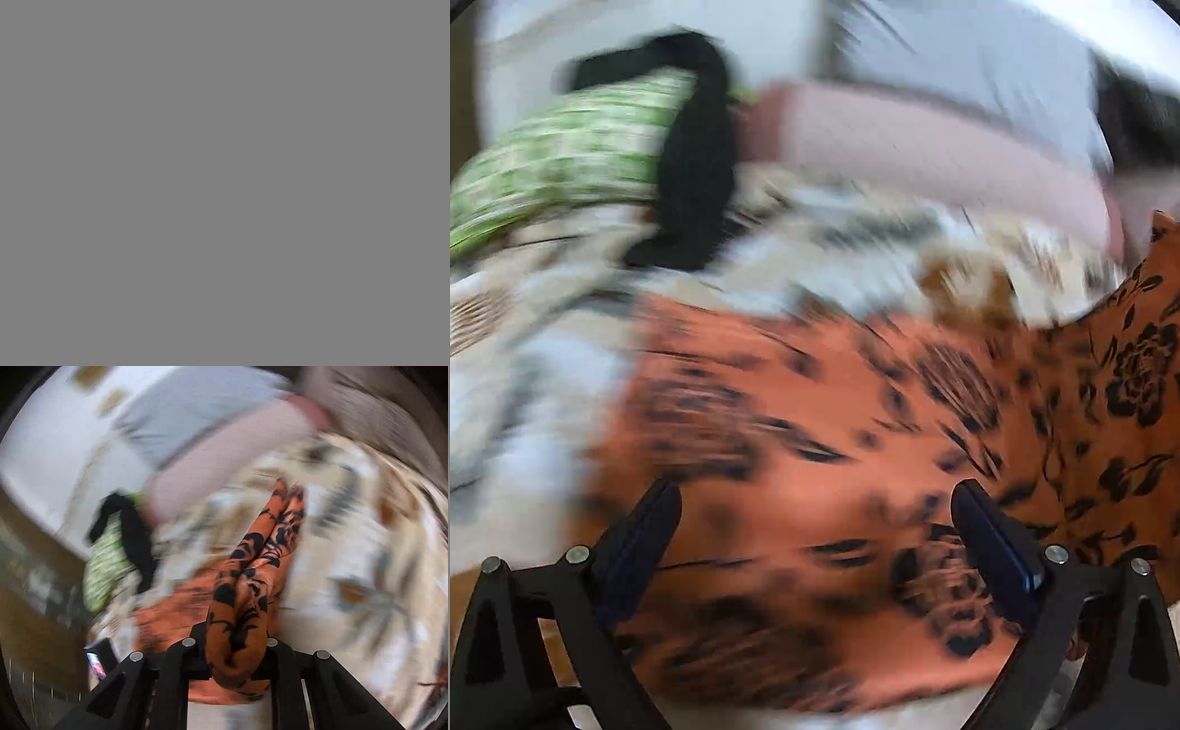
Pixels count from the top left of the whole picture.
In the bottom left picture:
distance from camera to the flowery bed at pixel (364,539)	0.21 metres
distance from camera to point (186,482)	0.53 metres
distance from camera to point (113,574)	0.58 metres
